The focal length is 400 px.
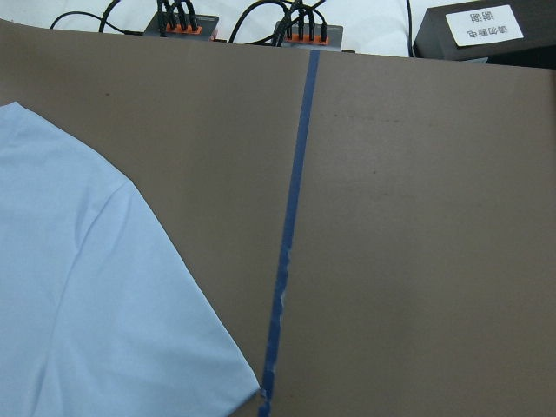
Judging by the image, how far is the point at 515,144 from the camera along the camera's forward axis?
0.394 meters

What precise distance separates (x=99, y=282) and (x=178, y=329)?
0.088 m

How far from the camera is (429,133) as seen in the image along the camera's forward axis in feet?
1.319

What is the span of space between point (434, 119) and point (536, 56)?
0.640 ft

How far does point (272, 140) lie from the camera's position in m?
0.409

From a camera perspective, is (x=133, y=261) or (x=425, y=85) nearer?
(x=133, y=261)

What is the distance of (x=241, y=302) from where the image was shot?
1.184 feet

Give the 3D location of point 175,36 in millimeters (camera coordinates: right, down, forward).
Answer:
(-140, -231, 541)

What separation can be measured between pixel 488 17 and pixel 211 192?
39.3 cm

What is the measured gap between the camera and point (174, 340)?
0.353 m

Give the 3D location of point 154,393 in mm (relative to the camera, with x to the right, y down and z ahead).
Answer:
(-106, 159, 341)

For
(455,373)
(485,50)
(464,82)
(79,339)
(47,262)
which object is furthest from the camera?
(485,50)

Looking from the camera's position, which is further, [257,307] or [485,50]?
[485,50]

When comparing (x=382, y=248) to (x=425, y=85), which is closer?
(x=382, y=248)

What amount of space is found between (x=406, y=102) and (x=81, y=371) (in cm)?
39.9

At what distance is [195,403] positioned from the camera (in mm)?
337

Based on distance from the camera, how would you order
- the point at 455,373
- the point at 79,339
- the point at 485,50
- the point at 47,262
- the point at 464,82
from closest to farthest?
1. the point at 455,373
2. the point at 79,339
3. the point at 47,262
4. the point at 464,82
5. the point at 485,50

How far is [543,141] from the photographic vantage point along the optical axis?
15.49 inches

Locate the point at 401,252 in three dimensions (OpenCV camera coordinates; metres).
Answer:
(0.112, 0.041, 0.367)

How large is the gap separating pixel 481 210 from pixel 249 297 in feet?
0.754

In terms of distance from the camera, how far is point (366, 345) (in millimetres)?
344

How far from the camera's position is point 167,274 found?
0.372m

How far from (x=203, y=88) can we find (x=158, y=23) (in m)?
0.176
